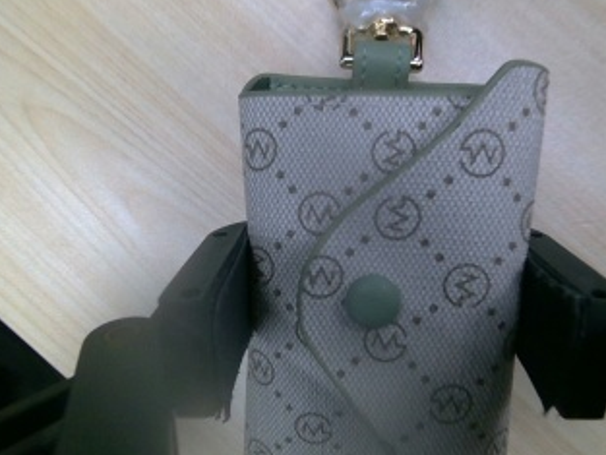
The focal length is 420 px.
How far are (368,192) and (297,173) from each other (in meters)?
0.014

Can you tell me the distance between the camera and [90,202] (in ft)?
0.479

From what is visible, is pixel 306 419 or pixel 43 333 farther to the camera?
pixel 43 333

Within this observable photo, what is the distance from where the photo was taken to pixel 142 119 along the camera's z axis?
136 mm

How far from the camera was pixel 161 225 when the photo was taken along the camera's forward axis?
0.142 meters

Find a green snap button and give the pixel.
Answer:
(372, 303)

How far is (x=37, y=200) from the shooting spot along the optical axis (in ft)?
0.493

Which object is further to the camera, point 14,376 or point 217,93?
point 14,376

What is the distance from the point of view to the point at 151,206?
0.142m

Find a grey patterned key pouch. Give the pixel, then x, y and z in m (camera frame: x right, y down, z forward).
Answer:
(390, 188), at (0.015, -0.007, 0.073)

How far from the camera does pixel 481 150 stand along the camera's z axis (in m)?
0.070

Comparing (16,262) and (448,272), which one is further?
(16,262)

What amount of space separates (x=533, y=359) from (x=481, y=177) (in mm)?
37

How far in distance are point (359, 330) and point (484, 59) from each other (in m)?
0.083

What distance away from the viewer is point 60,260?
0.153 metres

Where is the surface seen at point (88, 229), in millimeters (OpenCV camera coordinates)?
(-73, 1, 148)

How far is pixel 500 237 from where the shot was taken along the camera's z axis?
0.239 ft

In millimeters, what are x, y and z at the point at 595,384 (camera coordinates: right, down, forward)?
(49, 26, 66)

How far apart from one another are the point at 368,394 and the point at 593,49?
0.346ft
